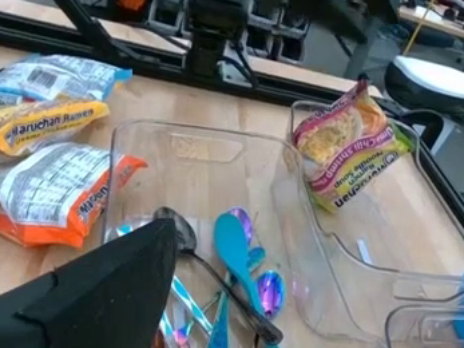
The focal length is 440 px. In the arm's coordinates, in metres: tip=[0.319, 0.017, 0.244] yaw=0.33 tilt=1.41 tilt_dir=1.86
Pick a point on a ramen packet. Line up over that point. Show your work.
Ramen packet: at (348, 146)
Spot straight below the gripper: below the picture
Gap right in the picture ≈ 0.101 m
Gap up in the picture ≈ 0.345 m
Picture right, in the arm's axes = (cos(yaw), sin(yaw)) = (cos(0.33), sin(0.33)) = (0.946, 0.324)
Picture up, in the arm's axes = (-sin(yaw), cos(yaw)) = (-0.324, 0.946)
Move = gap right × picture right + gap up × picture up = 0.101 × (0.946, 0.324) + 0.345 × (-0.324, 0.946) = (-0.016, 0.359) m
Goal = tip + move = (0.319, 0.017) + (-0.016, 0.359) = (0.303, 0.376) m
Distance to move = √((-0.016)² + 0.359²) = 0.359 m
Lined up before moving (within 0.02 m)? 0.359 ≥ 0.02, so no
